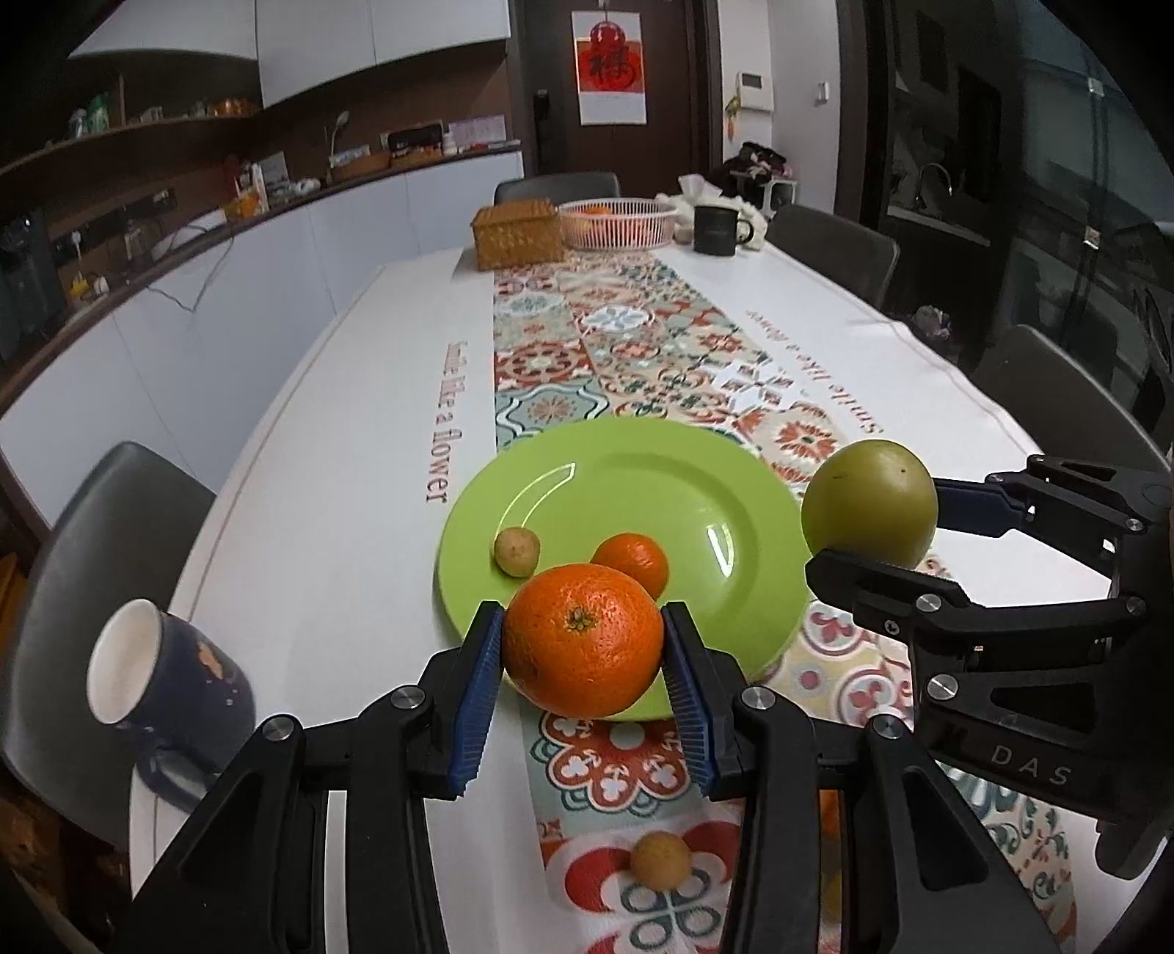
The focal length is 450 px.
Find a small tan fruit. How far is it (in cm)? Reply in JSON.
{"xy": [516, 552], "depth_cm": 24.4}
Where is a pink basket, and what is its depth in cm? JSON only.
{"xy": [616, 220], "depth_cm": 71.3}
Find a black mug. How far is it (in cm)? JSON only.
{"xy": [715, 229], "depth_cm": 70.6}
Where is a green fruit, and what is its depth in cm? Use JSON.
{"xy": [869, 505], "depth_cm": 11.2}
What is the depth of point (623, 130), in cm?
166.9
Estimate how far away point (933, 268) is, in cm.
153.2
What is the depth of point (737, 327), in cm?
50.0
